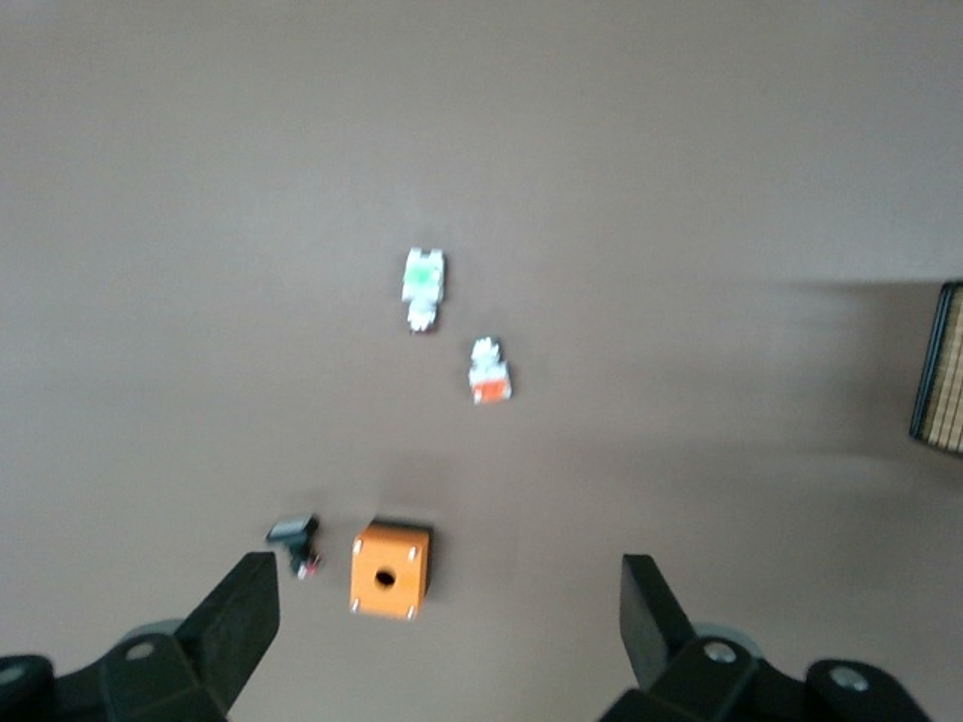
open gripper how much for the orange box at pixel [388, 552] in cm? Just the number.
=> 7.9
